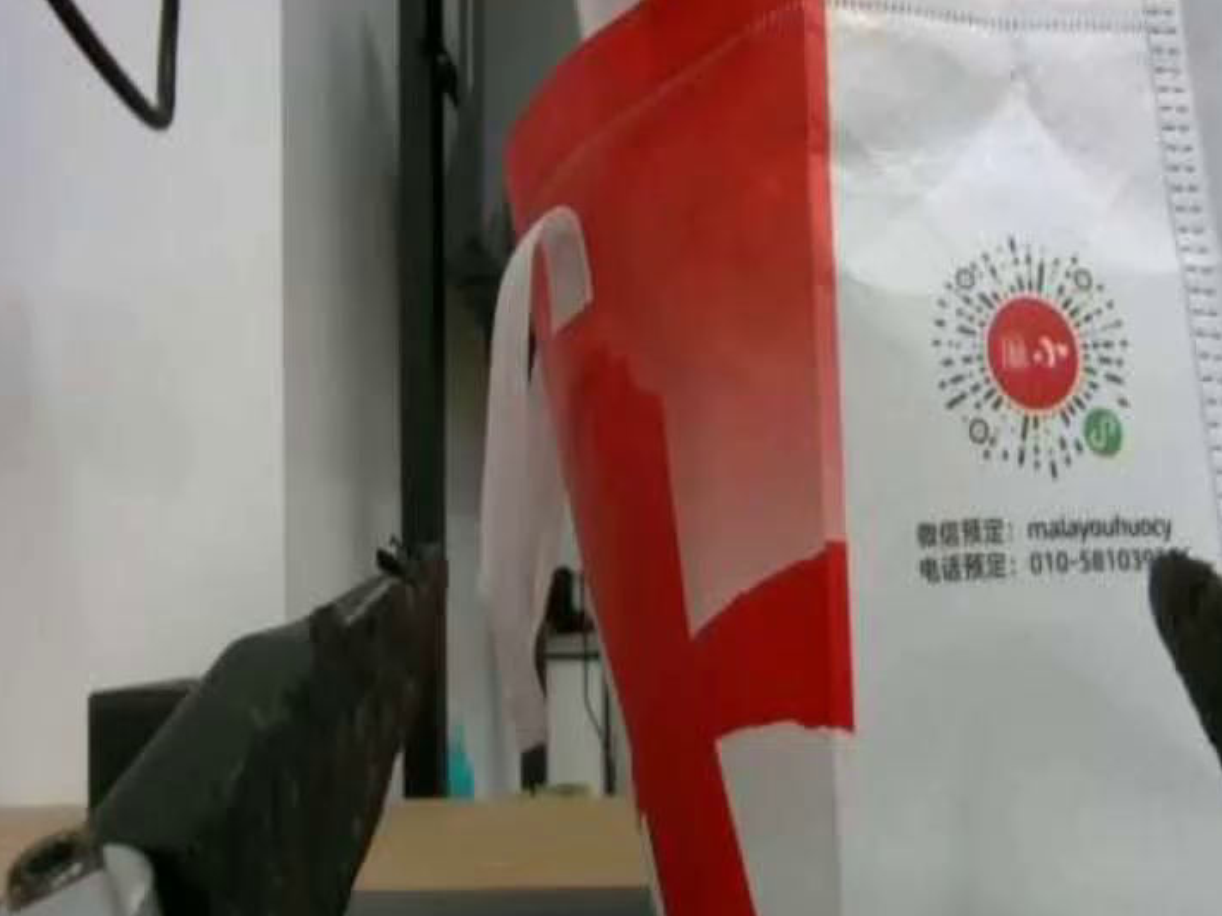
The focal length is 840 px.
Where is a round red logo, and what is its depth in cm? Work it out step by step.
Position in the image: (1033, 361)
Opposite edges: (987, 354), (1078, 354)
Apparent size = 1078 - 987 = 91 px
True size ~ 2.2 cm
Distance from the camera = focal length * true size / apparent size = 840 * 2.2 / 91 = 20.3 cm
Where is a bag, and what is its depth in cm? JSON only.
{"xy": [879, 387], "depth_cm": 20.1}
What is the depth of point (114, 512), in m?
0.861
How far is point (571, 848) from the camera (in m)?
0.661
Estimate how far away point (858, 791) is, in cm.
19.3
